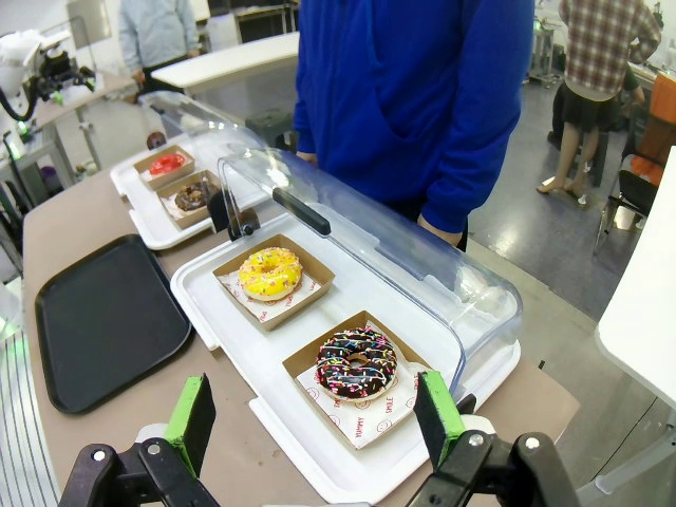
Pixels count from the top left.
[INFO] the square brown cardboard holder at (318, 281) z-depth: 563 mm
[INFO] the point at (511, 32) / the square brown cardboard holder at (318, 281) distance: 439 mm
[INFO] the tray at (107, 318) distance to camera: 545 mm
